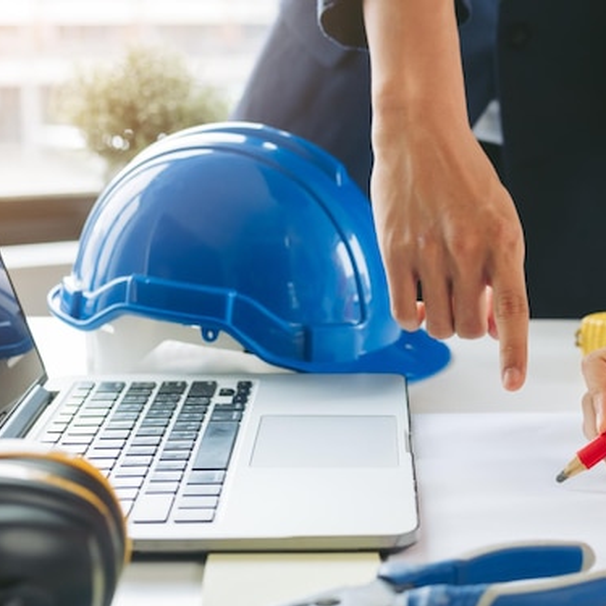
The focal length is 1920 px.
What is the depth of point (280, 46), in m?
1.65
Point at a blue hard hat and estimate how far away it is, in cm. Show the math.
Location: (246, 252)
Edges: (94, 204), (446, 346)
Span in pixels = √((446 − 94)² + (346 − 204)²) = 380 px
True span ≈ 26.3 cm
Distance from the camera = focal length × true span ÷ span in pixels = 1920 × 26.3 ÷ 380 = 132.9 cm
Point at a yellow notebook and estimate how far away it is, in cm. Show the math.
Location: (273, 582)
Edges: (202, 597), (378, 558)
Span in pixels = √((378 − 202)² + (597 − 558)²) = 180 px
True span ≈ 9.4 cm
Distance from the camera = focal length × true span ÷ span in pixels = 1920 × 9.4 ÷ 180 = 100.3 cm
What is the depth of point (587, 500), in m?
1.14
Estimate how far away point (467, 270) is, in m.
1.21
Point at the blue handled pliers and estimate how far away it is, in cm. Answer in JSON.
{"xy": [461, 593], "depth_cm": 96.5}
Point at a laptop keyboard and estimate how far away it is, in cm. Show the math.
Location: (155, 441)
Edges: (54, 420), (230, 458)
Span in pixels = √((230 − 54)² + (458 − 420)²) = 180 px
True span ≈ 10.8 cm
Distance from the camera = focal length × true span ÷ span in pixels = 1920 × 10.8 ÷ 180 = 115.2 cm
